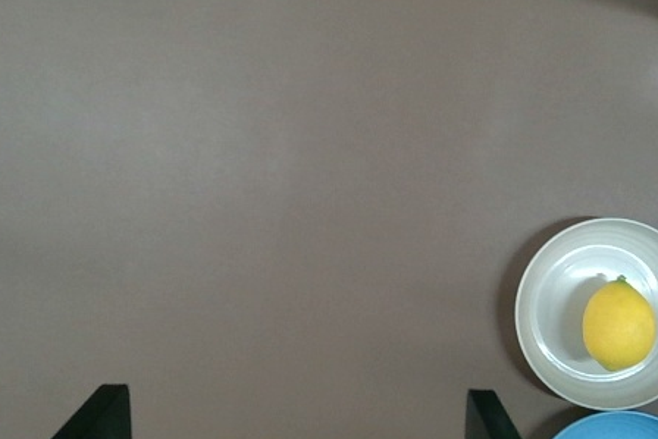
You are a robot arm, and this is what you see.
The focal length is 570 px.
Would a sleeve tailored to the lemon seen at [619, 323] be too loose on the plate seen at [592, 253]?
no

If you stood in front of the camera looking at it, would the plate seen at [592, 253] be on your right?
no

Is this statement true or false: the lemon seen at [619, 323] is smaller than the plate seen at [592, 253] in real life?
true

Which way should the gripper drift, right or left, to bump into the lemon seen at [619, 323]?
right

